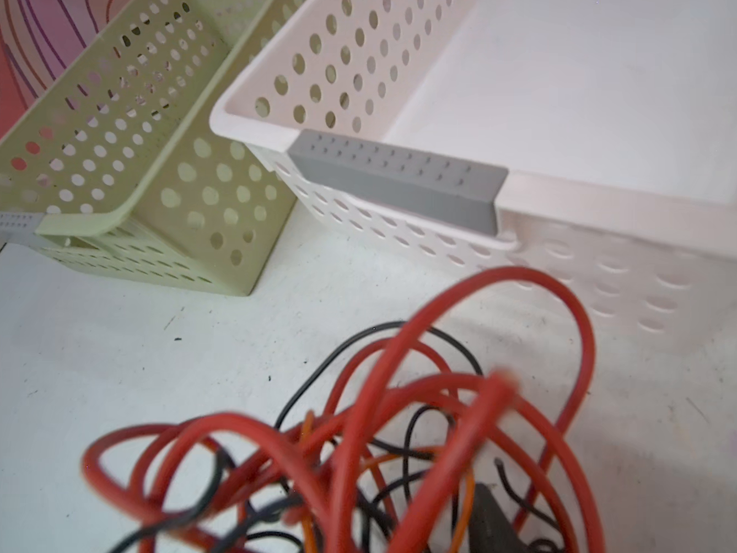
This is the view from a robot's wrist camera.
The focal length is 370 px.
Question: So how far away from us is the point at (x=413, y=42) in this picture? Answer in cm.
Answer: 25.1 cm

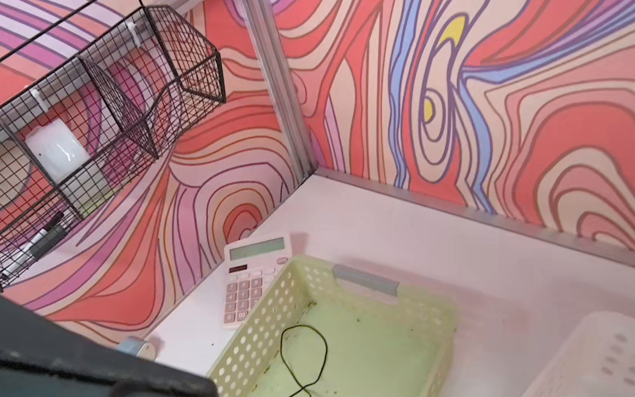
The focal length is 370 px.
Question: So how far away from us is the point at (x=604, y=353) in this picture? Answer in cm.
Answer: 38.8 cm

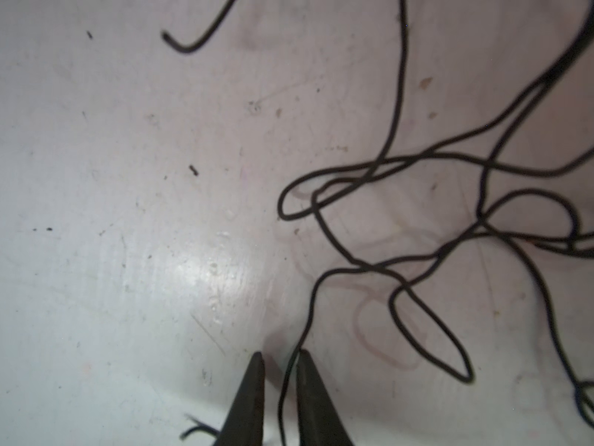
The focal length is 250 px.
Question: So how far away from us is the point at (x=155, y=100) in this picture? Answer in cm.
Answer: 8.7 cm

